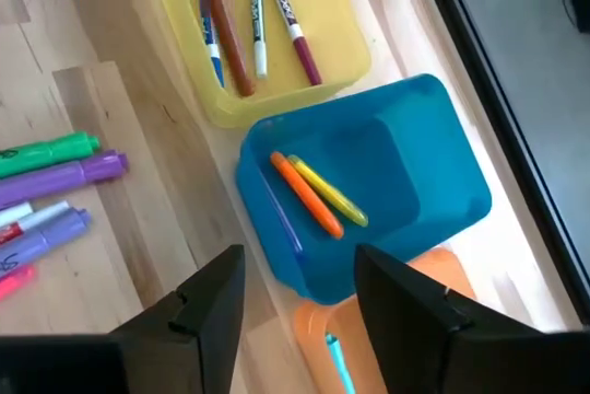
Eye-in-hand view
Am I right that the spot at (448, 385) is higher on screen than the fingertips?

No.

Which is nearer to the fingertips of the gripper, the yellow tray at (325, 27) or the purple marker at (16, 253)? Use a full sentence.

Looking at the yellow tray at (325, 27) and the purple marker at (16, 253), the one closer to the robot's fingers is the purple marker.

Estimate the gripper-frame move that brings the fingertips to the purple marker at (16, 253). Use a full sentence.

In gripper coordinates, the offset from the fingertips to the purple marker at (16, 253) is 16.6 cm left, 5.2 cm down and 9.2 cm forward.

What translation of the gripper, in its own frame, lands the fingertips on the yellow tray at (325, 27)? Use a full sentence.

Measured from the fingertips in the gripper's frame, the yellow tray at (325, 27) lies 3.6 cm right, 8.4 cm up and 24.5 cm forward.

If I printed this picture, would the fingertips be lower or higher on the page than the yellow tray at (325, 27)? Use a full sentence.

In the picture, the fingertips appear lower than the yellow tray at (325, 27).

